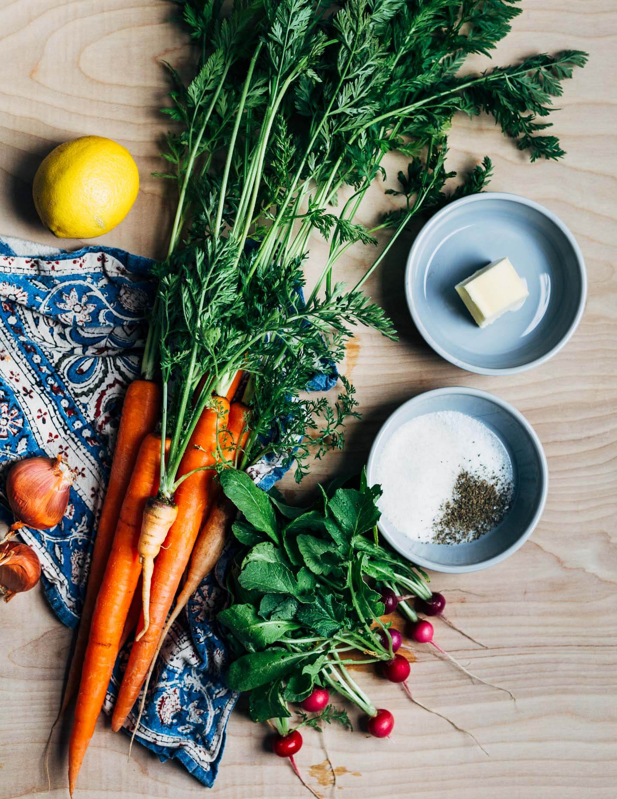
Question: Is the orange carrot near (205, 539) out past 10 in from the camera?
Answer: Yes.

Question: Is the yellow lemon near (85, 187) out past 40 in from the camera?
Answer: No.

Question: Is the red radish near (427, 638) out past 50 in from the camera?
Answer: No.

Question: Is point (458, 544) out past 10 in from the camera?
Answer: Yes.

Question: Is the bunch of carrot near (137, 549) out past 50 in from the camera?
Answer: No.

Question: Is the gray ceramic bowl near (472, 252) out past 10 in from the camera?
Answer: Yes.

